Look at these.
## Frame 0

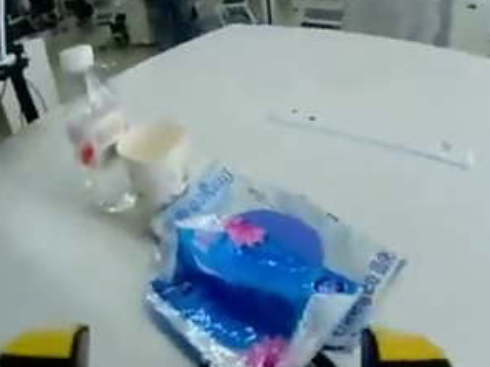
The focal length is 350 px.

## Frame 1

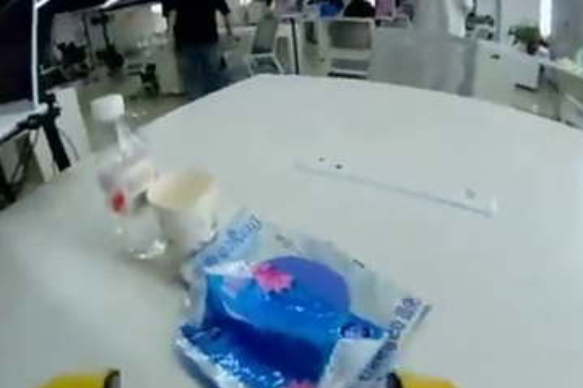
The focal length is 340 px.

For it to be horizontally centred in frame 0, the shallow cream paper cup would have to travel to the right.
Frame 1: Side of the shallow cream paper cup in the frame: left.
